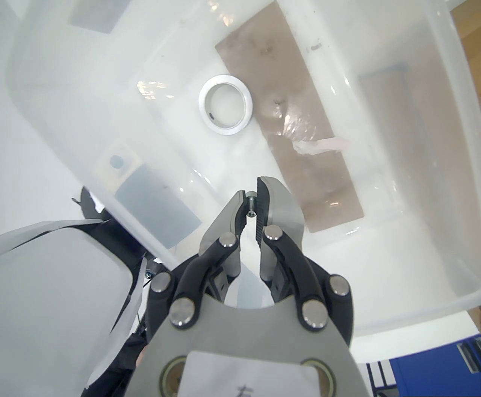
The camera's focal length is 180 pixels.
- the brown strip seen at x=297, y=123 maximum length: 8.5 in.
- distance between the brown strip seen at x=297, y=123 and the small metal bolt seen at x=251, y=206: 3.8 in.
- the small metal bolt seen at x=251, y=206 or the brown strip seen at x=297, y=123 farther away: The brown strip.
